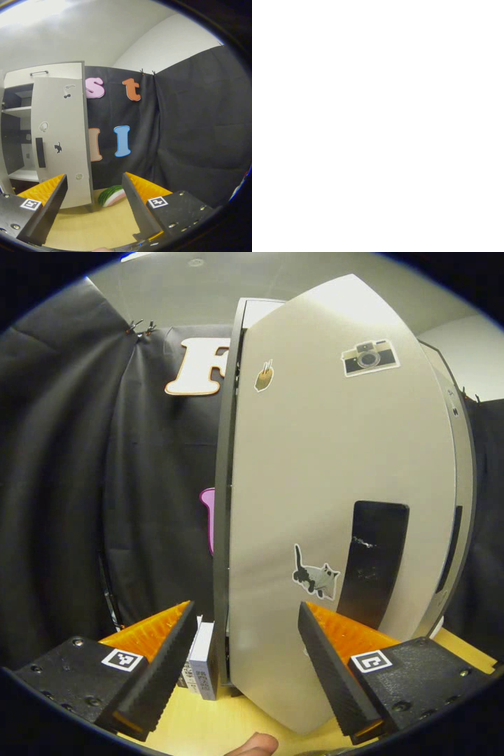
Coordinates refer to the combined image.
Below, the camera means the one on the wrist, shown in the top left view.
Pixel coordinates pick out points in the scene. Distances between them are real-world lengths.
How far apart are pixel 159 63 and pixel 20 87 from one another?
1.55 metres

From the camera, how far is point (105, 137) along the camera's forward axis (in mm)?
928

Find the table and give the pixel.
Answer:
(92,227)

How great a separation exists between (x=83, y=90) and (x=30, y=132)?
0.55 m

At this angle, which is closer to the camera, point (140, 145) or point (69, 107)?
point (69, 107)

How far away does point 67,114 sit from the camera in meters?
0.46

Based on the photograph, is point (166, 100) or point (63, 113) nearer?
point (63, 113)

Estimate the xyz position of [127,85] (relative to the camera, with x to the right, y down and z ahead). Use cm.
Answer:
(3.2, -45.6, 106.8)

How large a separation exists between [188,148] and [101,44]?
2339 mm

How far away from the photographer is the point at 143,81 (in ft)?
3.88

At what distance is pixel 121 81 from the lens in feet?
3.44

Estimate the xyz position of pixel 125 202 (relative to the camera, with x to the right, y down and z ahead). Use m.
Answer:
(0.051, 0.701, 0.735)

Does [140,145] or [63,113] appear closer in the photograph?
[63,113]

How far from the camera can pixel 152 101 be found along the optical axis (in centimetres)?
117.7

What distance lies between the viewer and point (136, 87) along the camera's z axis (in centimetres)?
112.5

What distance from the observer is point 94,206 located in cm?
62.9

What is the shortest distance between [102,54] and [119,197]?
8.979 feet

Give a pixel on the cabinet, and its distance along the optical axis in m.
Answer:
(19, 122), 0.533 m

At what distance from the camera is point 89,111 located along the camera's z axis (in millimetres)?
871
